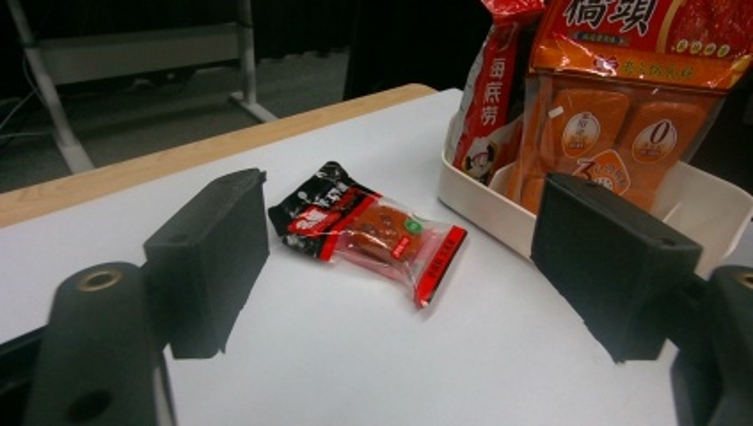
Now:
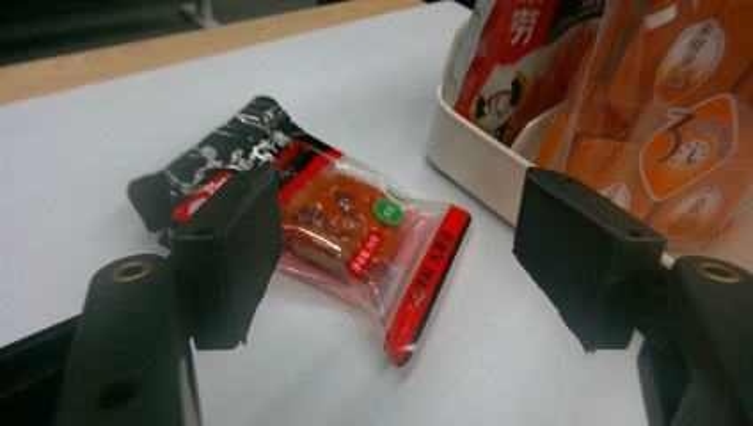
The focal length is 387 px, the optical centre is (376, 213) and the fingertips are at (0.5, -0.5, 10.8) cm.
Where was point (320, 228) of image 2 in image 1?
[373, 234]
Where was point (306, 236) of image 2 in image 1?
[366, 238]
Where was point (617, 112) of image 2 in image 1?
[546, 162]
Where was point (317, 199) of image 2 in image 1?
[370, 219]
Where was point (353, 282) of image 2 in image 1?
[394, 263]
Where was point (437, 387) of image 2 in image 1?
[447, 323]
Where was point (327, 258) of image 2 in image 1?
[379, 250]
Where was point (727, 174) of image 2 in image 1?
[633, 198]
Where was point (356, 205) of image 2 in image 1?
[393, 222]
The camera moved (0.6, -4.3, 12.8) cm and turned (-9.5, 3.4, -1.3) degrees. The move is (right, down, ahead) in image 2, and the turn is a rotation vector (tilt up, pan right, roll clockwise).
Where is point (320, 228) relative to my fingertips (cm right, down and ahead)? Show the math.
Same point in image 1: (373, 234)
Lens distortion: small
With the camera's turn undone = (373, 234) rotated by (9.5, -3.4, 1.3) degrees = (350, 169)
Shift in y = 169 - 228 = -59 px
Pixels from centre = 169 - 213 = -44 px
Depth = (focal length * move down - pixels from centre * move ahead) / shift = (387 * (-4.3) - (-44) * 12.8) / (-59) = (-1664.1 - (-563.2)) / (-59) = -1100.9 / (-59) = 18.7 cm
Right of the camera = (x - centre x) * depth / focal length = (320 - 376) * 18.7 / 387 = -2.7 cm
Down from the camera = (y - centre y) * depth / focal length = (228 - 213) * 18.7 / 387 = 0.7 cm
From the fingertips = (right, down, depth) - fingertips = (-2.7, 0.7, 18.7) - (0.5, -0.5, 10.8) = (-3.2, 1.2, 7.9) cm
Would the fingertips close on that exact spot? no
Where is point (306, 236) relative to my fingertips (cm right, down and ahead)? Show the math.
Same point in image 1: (366, 238)
Lens distortion: small
With the camera's turn undone = (366, 238) rotated by (9.5, -3.4, 1.3) degrees = (343, 173)
Shift in y = 173 - 236 = -63 px
Pixels from centre = 173 - 213 = -40 px
Depth = (focal length * move down - pixels from centre * move ahead) / shift = (387 * (-4.3) - (-40) * 12.8) / (-63) = (-1664.1 - (-512)) / (-63) = -1152.1 / (-63) = 18.3 cm
Right of the camera = (x - centre x) * depth / focal length = (306 - 376) * 18.3 / 387 = -3.3 cm
Down from the camera = (y - centre y) * depth / focal length = (236 - 213) * 18.3 / 387 = 1.1 cm
From the fingertips = (right, down, depth) - fingertips = (-3.3, 1.1, 18.3) - (0.5, -0.5, 10.8) = (-3.8, 1.6, 7.5) cm
Would the fingertips close on that exact spot? no
